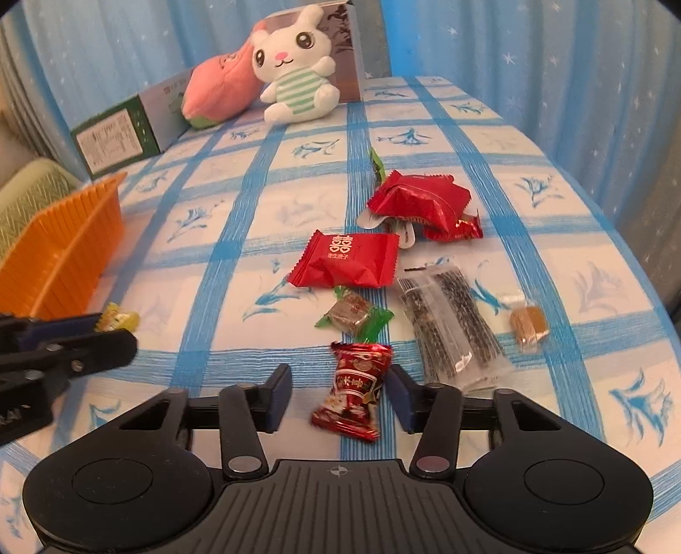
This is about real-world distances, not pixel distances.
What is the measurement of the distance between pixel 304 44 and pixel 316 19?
61 millimetres

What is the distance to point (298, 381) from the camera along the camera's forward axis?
17.7 centimetres

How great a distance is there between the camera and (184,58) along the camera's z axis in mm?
672

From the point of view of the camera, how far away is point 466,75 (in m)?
0.574

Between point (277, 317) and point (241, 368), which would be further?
point (277, 317)

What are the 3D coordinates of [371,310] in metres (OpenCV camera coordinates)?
(0.018, 0.020, 0.187)

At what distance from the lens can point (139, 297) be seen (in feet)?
0.811

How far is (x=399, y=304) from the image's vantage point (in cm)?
20.4

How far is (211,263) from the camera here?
10.22 inches

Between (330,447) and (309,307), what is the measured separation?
94 mm

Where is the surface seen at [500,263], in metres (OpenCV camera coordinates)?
(0.116, -0.011, 0.213)

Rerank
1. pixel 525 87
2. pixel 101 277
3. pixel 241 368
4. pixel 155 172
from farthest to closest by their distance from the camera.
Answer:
pixel 525 87, pixel 155 172, pixel 101 277, pixel 241 368

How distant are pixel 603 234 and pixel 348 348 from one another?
9.85 inches

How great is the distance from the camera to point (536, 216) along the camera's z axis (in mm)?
242

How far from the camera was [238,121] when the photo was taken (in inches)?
20.59

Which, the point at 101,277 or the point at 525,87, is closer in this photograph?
the point at 101,277

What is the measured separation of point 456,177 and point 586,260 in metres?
0.147
